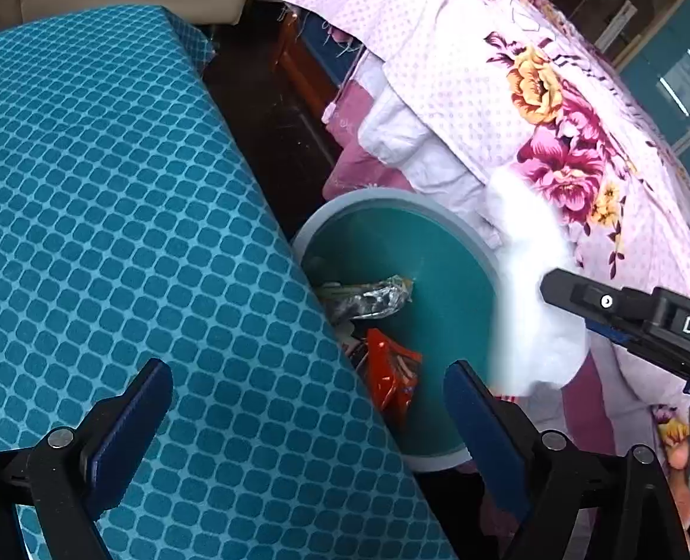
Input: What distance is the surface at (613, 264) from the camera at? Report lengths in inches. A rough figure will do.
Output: 12
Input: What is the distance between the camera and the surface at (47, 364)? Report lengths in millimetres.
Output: 113
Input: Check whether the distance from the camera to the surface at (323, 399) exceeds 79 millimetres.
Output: Yep.
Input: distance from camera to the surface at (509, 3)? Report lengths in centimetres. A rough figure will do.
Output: 40
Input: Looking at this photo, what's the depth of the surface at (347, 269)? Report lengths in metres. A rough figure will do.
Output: 0.38
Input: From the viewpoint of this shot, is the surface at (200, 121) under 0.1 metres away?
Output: Nope.
